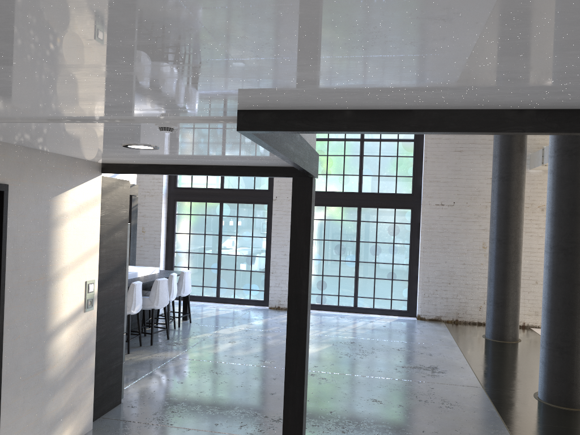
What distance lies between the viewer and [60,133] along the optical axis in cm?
277

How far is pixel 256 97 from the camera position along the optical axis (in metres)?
1.77

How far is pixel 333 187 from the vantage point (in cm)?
1059

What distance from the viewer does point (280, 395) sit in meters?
5.35

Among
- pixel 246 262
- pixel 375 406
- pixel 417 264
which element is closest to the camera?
pixel 375 406

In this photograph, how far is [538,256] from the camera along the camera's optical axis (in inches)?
375

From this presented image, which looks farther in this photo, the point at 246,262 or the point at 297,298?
the point at 246,262

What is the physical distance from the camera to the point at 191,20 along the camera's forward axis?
110 cm

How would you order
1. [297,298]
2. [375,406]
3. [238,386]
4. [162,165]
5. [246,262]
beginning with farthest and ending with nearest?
[246,262] > [238,386] > [375,406] > [162,165] > [297,298]

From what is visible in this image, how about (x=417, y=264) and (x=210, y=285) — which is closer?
(x=417, y=264)

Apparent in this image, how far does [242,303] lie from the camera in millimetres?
10912

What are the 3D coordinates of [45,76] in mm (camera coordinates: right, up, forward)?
(-781, 476, 1602)

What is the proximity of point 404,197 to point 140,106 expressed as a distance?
8.78 metres

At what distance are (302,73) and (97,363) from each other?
153 inches

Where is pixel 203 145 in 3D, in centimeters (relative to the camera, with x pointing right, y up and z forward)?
(-52, 48, 301)

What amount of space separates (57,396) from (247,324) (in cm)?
514

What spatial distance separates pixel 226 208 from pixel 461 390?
21.9 ft

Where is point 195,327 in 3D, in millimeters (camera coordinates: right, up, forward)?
(-1604, -1722, 8492)

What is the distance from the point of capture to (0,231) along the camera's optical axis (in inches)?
126

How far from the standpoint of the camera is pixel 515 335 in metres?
8.33

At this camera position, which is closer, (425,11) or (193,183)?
(425,11)

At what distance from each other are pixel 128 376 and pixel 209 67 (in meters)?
5.09

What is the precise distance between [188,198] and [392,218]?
4.45 metres
